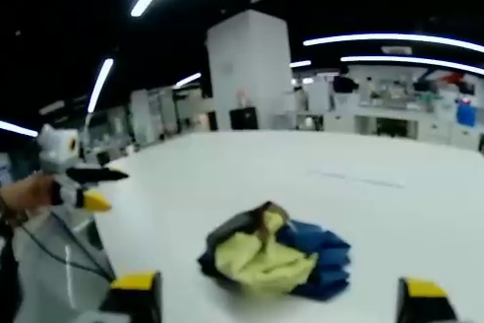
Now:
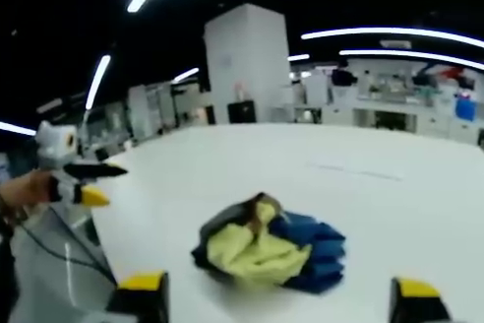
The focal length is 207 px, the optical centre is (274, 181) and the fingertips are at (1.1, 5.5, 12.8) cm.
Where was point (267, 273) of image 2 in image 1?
[275, 281]
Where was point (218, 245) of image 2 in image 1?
[227, 254]
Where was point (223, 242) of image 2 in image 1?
[232, 251]
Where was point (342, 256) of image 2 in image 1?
[348, 264]
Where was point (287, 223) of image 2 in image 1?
[294, 232]
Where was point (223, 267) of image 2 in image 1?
[232, 275]
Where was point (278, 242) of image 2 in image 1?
[286, 251]
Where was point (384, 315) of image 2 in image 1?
[390, 316]
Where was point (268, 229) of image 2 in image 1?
[275, 238]
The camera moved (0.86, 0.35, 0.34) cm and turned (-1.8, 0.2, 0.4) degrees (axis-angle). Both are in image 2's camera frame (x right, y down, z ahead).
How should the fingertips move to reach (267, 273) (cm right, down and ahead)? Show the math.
Same point in image 1: (275, 281)
Lens distortion: small
Corrected for the turn = (275, 281) rotated by (1.8, -0.2, -0.4) degrees = (275, 273)
Shift in x = 275 - 267 = 8 px, too small to triangulate
Depth by eye ≈ 21.9 cm
Right of the camera ≈ -0.9 cm
Down from the camera ≈ 10.4 cm
From the fingertips = (right, down, depth) - fingertips = (-0.9, 10.4, 21.9) - (1.1, 5.5, 12.8) = (-2.0, 4.9, 9.1) cm
Between the fingers? no
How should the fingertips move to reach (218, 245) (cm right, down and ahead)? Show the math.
Same point in image 1: (227, 254)
Lens distortion: small
Corrected for the turn = (227, 254) rotated by (1.8, -0.2, -0.4) degrees = (227, 247)
Shift in x = 227 - 218 = 9 px, too small to triangulate
Depth by eye ≈ 23.5 cm
Right of the camera ≈ -6.7 cm
Down from the camera ≈ 7.7 cm
From the fingertips = (right, down, depth) - fingertips = (-6.7, 7.7, 23.5) - (1.1, 5.5, 12.8) = (-7.8, 2.2, 10.7) cm
Between the fingers? no
